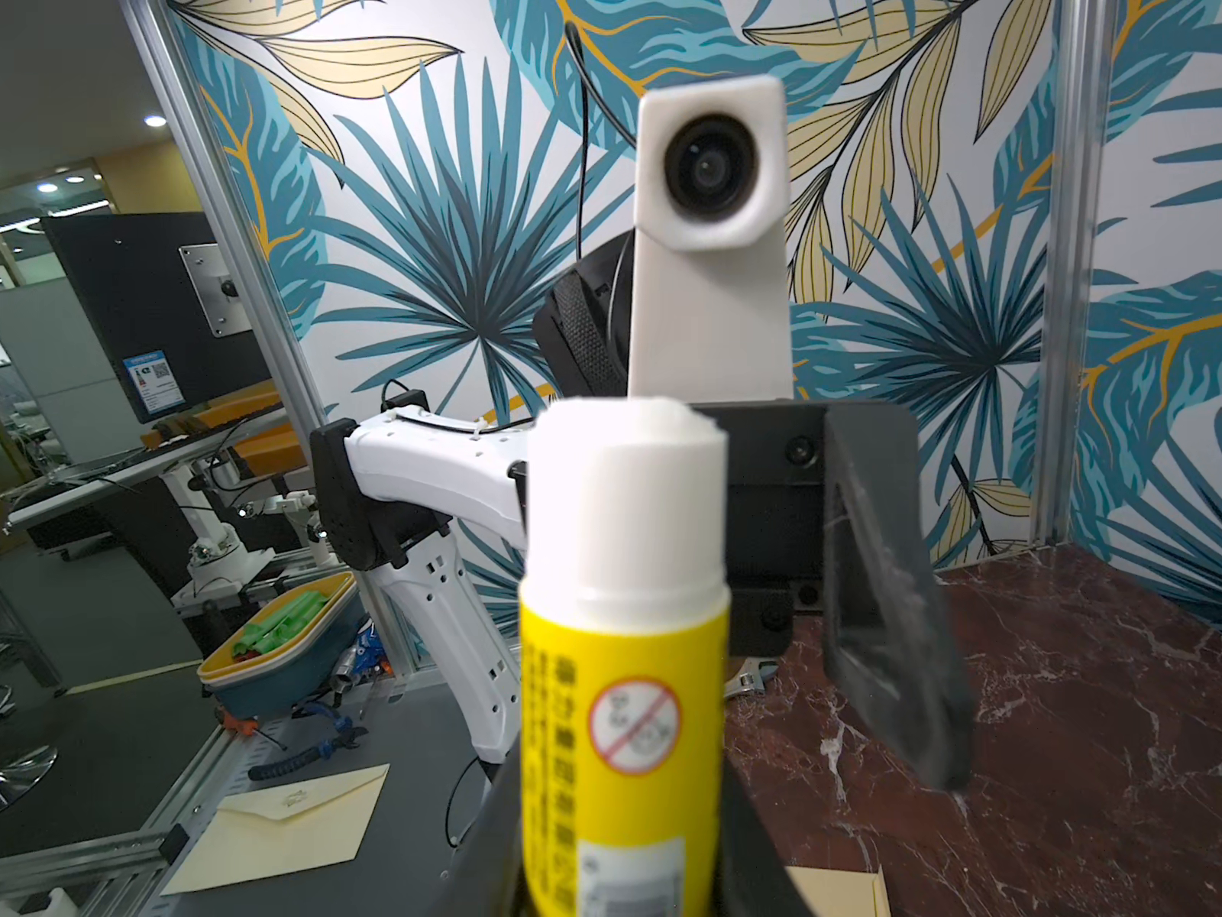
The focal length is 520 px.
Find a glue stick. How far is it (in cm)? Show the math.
Location: (622, 594)
Edges: (522, 657), (724, 657)
Apparent size = 724 − 522 = 202 px
Real size ≈ 2.0 cm
Distance = focal length × real size ÷ apparent size = 520 × 2.0 ÷ 202 = 5.1 cm
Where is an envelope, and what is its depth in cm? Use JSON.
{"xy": [281, 829], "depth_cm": 61.0}
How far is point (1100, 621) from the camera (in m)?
0.622
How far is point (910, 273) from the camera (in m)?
0.676
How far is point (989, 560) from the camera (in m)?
0.754
